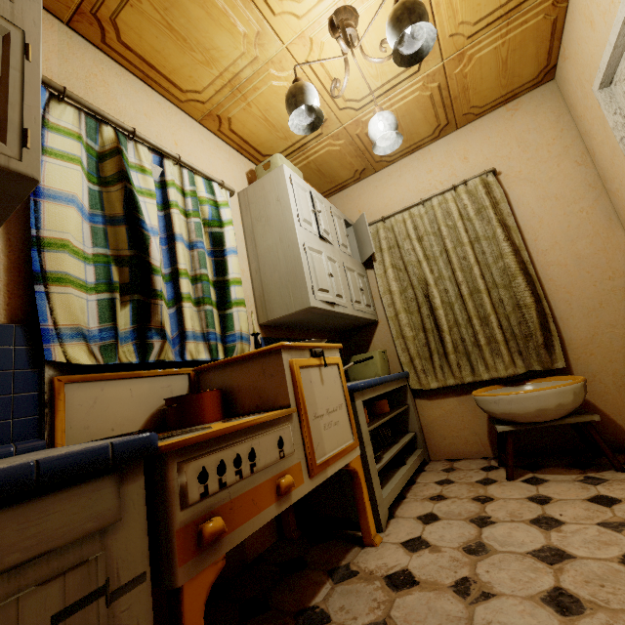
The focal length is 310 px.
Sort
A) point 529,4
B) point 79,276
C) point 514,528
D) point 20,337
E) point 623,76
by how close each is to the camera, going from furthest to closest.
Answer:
point 529,4, point 623,76, point 514,528, point 79,276, point 20,337

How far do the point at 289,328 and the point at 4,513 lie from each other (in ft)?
7.02

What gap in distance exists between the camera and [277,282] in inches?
88.5

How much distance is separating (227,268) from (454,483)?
2.16 meters

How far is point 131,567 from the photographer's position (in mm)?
680

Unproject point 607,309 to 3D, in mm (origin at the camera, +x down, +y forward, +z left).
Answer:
(-25, 2309, -2182)

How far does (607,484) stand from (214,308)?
97.5 inches

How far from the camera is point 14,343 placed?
1101mm

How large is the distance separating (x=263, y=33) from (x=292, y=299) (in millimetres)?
1618

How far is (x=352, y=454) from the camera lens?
1660 millimetres

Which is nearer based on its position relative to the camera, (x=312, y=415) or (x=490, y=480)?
(x=312, y=415)

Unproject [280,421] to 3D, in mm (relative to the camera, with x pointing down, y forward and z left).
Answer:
(438, 1256, 128)

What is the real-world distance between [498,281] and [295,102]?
2.09 metres

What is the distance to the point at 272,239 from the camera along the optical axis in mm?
2311

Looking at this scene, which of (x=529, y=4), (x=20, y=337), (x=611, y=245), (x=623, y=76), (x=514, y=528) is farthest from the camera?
(x=611, y=245)

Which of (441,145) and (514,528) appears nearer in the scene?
(514,528)

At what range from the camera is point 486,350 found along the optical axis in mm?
2598

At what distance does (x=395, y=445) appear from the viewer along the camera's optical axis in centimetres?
244

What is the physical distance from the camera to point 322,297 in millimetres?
2213

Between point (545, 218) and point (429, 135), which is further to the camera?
point (429, 135)

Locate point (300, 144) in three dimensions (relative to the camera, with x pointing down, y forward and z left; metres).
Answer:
(-1.50, 2.78, 0.11)

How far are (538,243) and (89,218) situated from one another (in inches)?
122

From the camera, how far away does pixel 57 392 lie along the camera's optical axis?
113 centimetres
